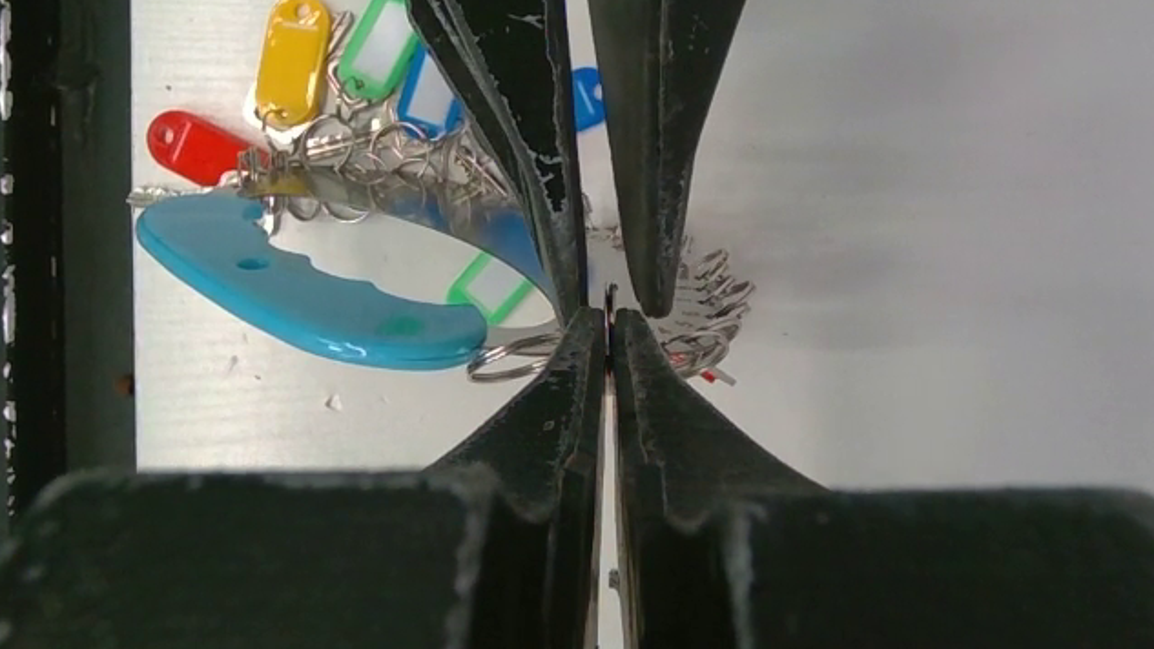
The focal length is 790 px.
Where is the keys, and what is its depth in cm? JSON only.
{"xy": [288, 61], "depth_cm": 28.6}
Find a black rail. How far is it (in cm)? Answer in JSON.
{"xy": [57, 123], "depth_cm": 29.0}
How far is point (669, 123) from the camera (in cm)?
13.0
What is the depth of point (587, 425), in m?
0.091
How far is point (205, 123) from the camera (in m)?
0.284
